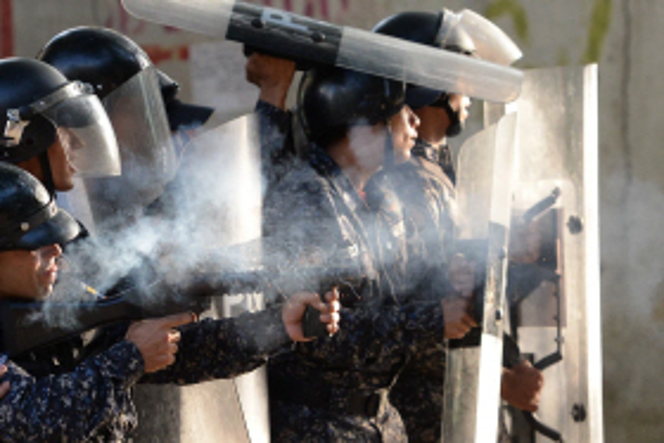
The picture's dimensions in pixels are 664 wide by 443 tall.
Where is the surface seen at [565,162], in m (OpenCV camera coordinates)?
(0.63, -0.16, 8.94)

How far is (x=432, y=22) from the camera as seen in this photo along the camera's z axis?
908cm

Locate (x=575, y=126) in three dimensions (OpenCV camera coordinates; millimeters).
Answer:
(655, -255, 8923)

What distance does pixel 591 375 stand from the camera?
8943 mm

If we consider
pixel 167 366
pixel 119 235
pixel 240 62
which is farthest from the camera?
pixel 240 62

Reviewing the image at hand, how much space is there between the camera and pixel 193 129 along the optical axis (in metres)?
8.59

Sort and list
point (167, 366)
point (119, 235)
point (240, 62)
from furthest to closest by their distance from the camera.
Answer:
point (240, 62), point (119, 235), point (167, 366)

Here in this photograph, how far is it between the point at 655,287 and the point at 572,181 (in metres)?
5.24

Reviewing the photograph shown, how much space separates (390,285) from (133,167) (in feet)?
2.32

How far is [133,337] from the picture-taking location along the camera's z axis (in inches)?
246

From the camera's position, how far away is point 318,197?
802 cm

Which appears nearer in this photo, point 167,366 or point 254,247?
point 167,366

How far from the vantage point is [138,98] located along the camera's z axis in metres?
8.25

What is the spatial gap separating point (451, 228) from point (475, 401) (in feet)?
2.49

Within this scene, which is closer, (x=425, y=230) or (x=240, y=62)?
(x=425, y=230)

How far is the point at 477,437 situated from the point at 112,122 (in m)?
1.19

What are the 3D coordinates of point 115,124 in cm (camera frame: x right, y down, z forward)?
(-54, -24, 819)

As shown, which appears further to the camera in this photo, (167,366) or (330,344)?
(330,344)

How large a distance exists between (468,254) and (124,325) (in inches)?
64.7

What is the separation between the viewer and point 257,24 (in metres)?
8.01

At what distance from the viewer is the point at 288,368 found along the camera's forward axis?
26.6 ft

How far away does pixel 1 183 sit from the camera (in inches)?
246

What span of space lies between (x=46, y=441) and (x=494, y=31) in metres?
3.87
